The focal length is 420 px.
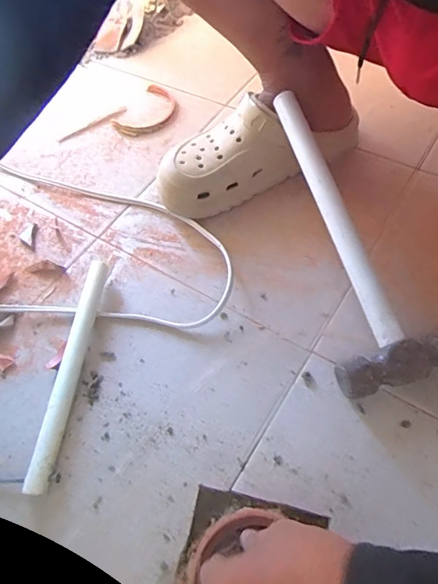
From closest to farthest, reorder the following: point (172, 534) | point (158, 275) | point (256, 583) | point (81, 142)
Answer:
1. point (256, 583)
2. point (172, 534)
3. point (158, 275)
4. point (81, 142)

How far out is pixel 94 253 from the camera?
50.7 cm

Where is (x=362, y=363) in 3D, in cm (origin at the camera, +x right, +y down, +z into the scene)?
(12.9, 6.4, 37.5)

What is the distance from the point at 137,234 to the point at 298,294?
0.689 ft

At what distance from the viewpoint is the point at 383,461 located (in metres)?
0.358

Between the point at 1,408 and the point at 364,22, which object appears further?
the point at 1,408

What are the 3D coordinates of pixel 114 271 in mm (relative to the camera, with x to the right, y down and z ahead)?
(-122, -24, 490)

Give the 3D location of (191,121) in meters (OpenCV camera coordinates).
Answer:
(-0.042, -0.255, 0.627)

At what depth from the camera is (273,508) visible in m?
0.346

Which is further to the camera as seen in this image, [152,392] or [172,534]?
[152,392]

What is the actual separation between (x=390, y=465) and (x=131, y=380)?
0.806ft

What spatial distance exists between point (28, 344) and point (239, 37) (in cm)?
40.2

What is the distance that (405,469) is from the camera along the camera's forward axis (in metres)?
0.352

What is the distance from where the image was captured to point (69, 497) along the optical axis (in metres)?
0.355

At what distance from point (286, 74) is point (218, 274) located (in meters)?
0.236

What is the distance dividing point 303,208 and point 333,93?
14.2 cm

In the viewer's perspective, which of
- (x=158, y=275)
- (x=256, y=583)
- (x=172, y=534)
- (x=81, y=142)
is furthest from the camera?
(x=81, y=142)

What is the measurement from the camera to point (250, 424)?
15.16 inches

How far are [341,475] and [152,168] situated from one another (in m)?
0.448

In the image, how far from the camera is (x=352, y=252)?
0.413m

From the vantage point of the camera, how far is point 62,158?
1.976 feet

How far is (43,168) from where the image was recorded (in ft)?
1.937

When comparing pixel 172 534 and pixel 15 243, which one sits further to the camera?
pixel 15 243
